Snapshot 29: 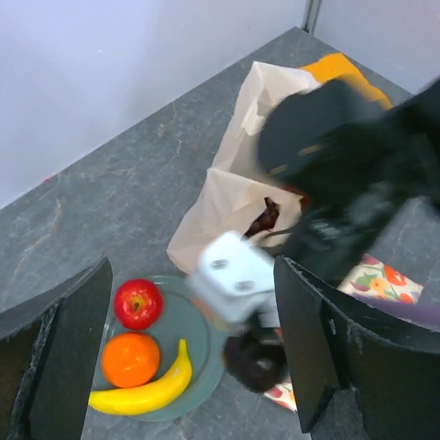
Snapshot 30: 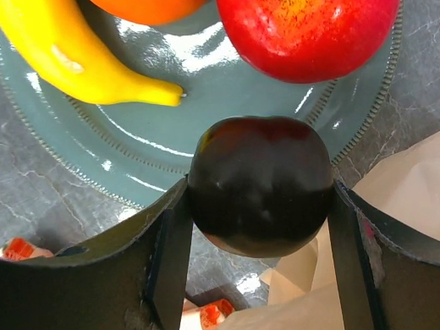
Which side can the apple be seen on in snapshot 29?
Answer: left
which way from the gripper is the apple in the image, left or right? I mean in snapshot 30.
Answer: right
